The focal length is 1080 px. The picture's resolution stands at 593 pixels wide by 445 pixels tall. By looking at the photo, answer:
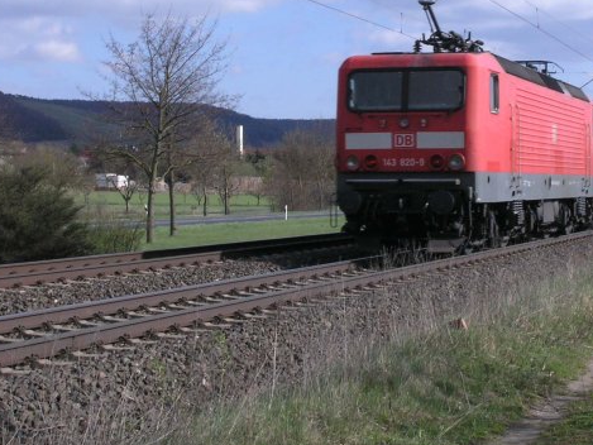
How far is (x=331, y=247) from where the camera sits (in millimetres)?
20878

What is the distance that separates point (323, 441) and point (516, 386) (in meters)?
2.58

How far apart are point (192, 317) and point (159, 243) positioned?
1893cm

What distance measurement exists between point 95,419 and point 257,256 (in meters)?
11.6

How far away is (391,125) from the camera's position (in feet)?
56.9

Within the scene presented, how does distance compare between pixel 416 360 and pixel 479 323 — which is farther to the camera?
pixel 479 323

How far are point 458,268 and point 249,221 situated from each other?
30835 millimetres

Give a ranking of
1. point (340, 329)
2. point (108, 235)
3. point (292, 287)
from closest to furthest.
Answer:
point (340, 329)
point (292, 287)
point (108, 235)

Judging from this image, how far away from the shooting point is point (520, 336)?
10.5m

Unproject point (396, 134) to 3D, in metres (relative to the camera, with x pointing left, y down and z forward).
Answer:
(-1.61, -1.42, 17.30)

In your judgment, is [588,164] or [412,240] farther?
[588,164]

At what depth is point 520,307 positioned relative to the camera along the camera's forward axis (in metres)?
11.9

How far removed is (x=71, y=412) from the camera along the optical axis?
7.52 meters

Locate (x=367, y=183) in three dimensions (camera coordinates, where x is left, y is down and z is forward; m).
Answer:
(-1.15, -0.62, 17.47)

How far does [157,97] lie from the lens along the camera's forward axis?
29.5 m

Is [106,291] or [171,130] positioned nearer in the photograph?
[106,291]

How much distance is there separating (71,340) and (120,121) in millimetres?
21731

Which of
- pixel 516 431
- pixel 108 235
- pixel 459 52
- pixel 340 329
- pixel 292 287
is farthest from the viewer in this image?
pixel 108 235

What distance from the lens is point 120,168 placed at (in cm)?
3213

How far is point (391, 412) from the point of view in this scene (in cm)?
778

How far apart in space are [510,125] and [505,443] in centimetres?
1158

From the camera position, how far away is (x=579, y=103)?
81.0 feet

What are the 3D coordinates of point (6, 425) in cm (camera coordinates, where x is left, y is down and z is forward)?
(180, 126, 714)
